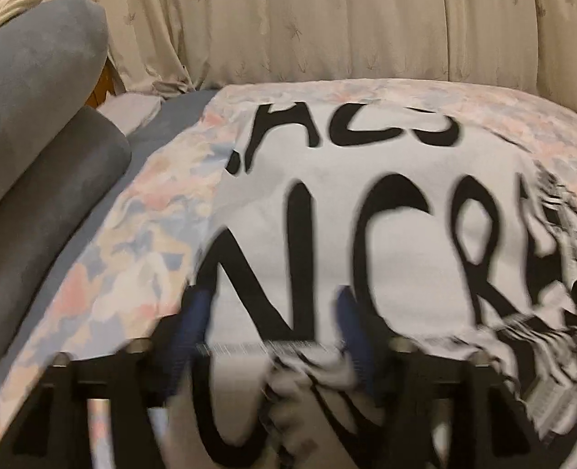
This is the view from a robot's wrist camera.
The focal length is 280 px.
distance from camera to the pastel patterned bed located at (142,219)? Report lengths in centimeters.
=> Estimated at 44.4 cm.
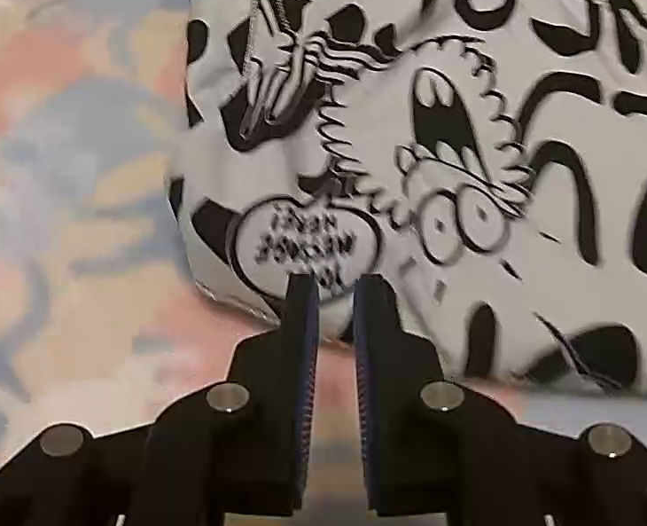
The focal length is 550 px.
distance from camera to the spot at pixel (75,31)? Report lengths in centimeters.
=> Estimated at 32.8 cm.
